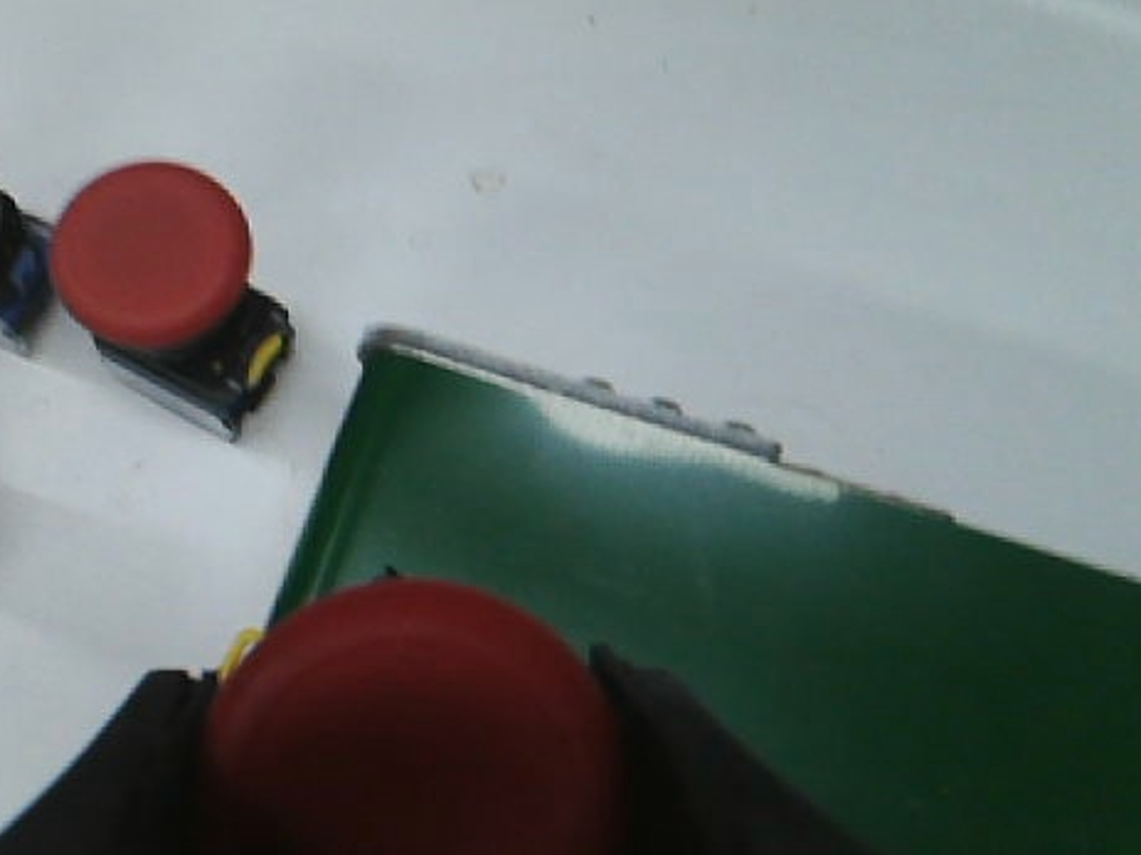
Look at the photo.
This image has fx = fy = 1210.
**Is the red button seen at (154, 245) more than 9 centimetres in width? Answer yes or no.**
no

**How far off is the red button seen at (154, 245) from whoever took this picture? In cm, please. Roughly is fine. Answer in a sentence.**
The camera is 23 centimetres from the red button seen at (154, 245).

